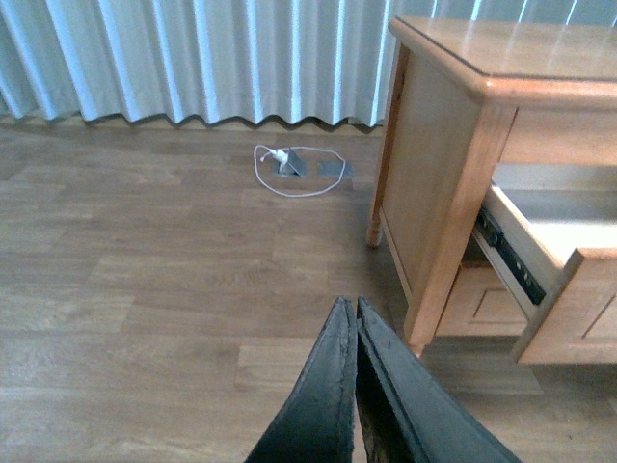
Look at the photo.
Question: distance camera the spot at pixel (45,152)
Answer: I'd estimate 1321 mm.

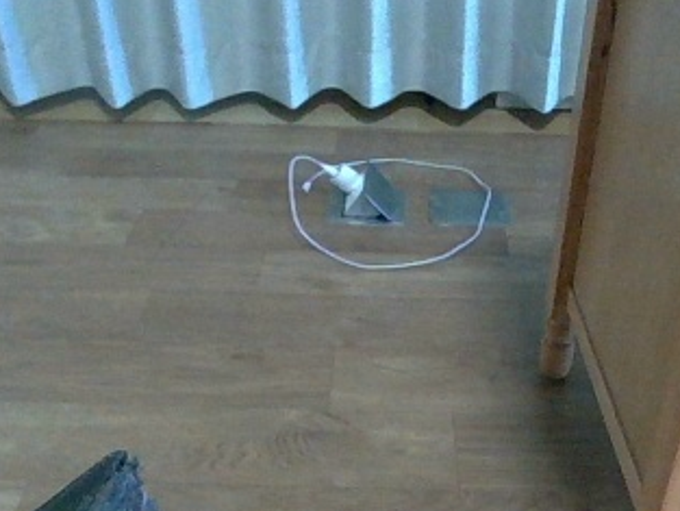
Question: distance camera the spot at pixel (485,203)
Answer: I'd estimate 1345 mm.

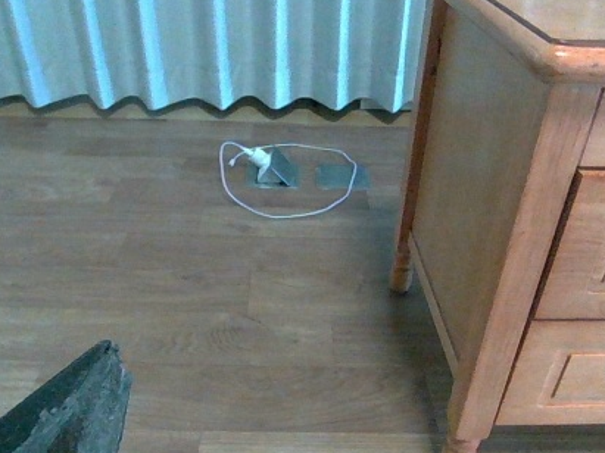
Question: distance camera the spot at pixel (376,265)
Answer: I'd estimate 1055 mm.

